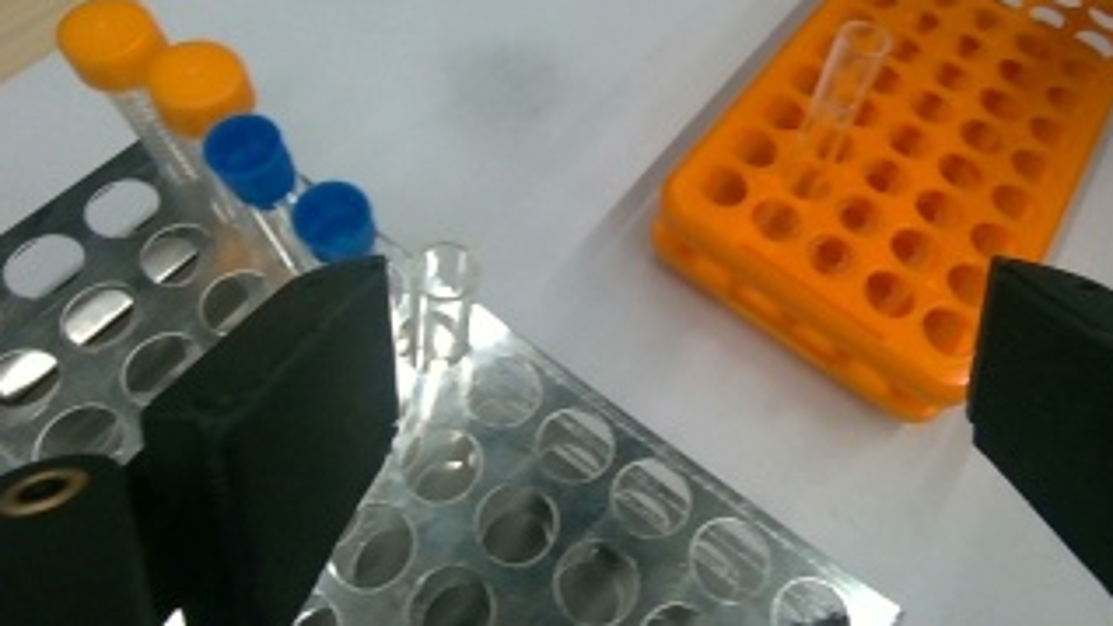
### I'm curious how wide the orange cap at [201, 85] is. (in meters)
about 0.020 meters

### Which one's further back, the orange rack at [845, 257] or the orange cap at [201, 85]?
the orange rack

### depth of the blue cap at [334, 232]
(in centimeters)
about 16.1 centimeters

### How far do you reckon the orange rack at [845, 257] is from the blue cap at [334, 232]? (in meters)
about 0.174 meters

